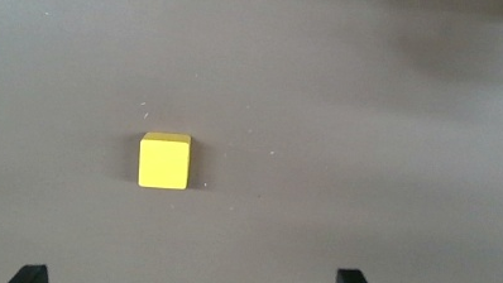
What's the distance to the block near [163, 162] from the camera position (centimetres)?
approx. 49.2 cm
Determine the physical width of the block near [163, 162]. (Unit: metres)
approx. 0.052 m
